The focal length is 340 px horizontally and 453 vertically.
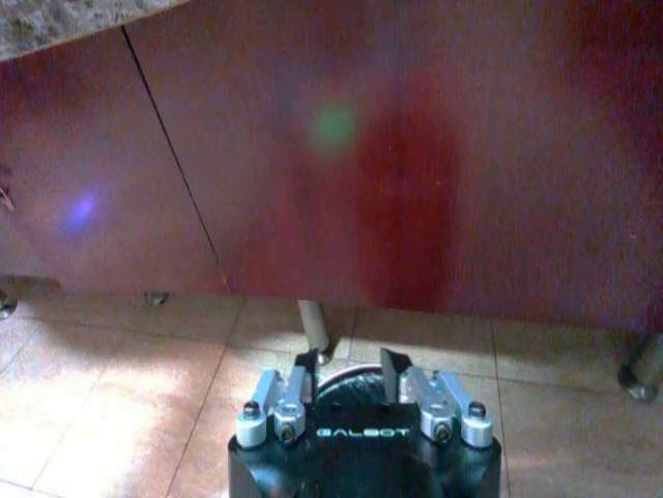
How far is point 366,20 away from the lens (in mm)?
336

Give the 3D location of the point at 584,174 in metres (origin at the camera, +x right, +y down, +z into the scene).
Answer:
(0.277, -0.068, 0.368)

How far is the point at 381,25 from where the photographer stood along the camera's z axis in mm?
335

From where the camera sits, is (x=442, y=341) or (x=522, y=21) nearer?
(x=522, y=21)

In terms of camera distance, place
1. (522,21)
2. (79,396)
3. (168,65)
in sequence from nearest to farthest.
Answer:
(522,21) → (168,65) → (79,396)

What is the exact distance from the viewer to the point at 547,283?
1.485 ft

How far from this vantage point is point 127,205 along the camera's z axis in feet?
1.829

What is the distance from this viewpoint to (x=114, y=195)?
1.811 feet

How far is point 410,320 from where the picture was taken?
0.777 metres

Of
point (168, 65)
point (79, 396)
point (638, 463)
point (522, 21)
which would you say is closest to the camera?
point (522, 21)

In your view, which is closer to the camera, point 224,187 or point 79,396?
point 224,187

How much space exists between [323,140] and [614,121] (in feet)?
1.003

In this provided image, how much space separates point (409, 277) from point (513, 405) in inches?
13.00

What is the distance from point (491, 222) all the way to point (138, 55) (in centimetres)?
46.5

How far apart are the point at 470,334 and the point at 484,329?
0.106ft

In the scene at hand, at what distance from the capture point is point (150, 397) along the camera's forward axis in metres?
0.784

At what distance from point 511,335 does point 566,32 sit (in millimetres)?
525

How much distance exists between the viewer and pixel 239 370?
781 millimetres

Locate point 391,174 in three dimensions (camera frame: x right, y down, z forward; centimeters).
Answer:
(7.2, -7.7, 42.1)

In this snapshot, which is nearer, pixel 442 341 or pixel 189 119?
pixel 189 119

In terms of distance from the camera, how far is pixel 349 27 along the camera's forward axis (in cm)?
34.3

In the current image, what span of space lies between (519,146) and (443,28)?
0.130 metres

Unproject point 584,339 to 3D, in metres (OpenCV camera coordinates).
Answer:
(0.515, 0.127, 0.685)
